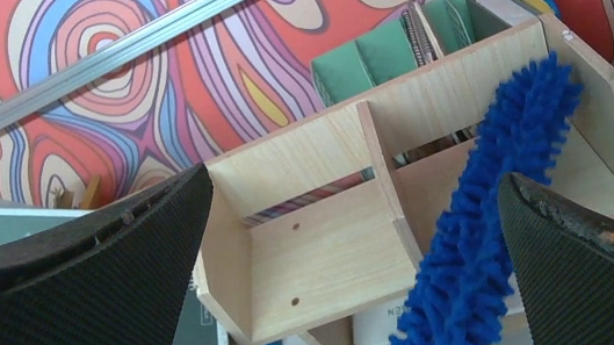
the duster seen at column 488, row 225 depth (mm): 322
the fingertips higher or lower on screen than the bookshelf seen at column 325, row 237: higher
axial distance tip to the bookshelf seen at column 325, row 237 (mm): 139
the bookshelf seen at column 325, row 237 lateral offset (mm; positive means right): -35
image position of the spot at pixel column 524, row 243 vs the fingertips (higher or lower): lower
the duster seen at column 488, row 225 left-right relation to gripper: right
